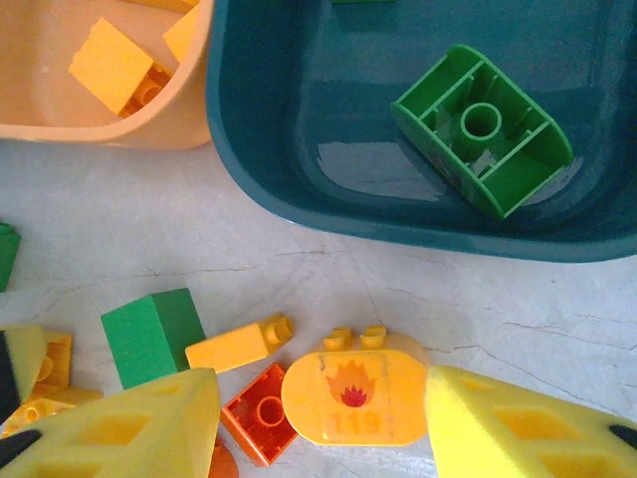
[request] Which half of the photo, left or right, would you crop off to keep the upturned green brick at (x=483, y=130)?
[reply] left
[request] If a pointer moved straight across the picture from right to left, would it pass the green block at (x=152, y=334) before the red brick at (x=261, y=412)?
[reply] no
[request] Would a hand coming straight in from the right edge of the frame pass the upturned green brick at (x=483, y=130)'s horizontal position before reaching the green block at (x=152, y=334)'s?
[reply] yes
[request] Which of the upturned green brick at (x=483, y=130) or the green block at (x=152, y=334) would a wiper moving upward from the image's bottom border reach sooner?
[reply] the green block
